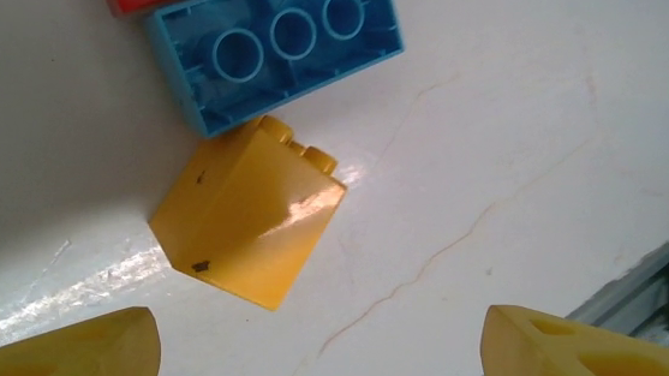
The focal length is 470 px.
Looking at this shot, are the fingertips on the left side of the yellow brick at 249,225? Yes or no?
no
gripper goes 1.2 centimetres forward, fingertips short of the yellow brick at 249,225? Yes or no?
yes
